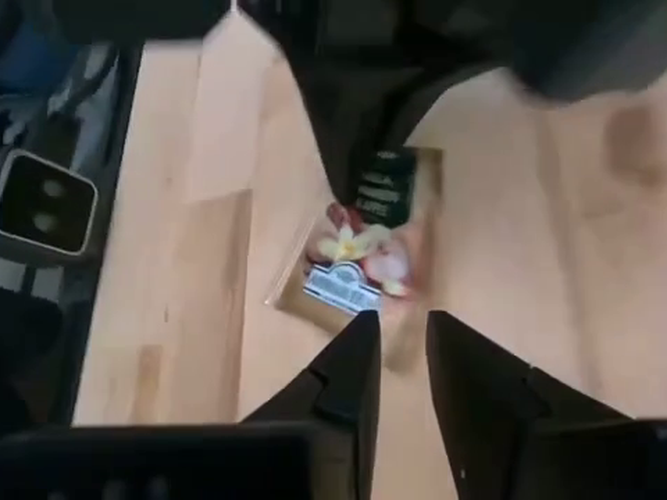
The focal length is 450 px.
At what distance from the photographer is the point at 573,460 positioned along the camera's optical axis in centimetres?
4.5

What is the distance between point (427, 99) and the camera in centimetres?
14.0

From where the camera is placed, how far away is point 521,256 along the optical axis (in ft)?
0.49

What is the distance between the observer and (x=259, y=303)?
19.1 cm

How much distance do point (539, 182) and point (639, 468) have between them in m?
0.13

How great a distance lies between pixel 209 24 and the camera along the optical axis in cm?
10.5

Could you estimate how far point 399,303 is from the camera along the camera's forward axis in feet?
0.52

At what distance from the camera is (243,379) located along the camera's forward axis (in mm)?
182

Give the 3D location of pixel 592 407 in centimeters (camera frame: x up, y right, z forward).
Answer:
(-2.2, 3.5, 5.9)

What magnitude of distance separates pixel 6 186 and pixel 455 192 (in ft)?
0.65

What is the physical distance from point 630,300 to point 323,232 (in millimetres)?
107

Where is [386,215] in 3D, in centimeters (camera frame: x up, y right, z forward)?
(1.2, 2.0, 16.4)

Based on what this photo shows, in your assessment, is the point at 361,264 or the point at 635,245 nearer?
the point at 635,245

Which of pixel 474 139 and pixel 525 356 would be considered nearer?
pixel 525 356

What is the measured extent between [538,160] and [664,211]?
0.142ft

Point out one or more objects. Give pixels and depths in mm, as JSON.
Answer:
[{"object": "sachet", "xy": [359, 264], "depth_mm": 164}]

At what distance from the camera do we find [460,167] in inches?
6.67
